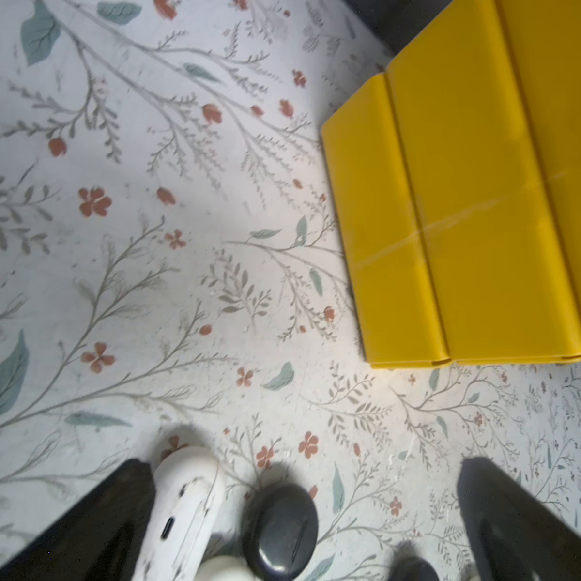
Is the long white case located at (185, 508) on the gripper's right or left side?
left

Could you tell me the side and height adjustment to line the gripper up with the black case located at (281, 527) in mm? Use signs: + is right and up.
(-12, -112)

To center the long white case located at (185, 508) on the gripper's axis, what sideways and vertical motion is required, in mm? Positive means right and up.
(-56, -70)

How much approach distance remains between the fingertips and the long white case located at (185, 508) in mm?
33

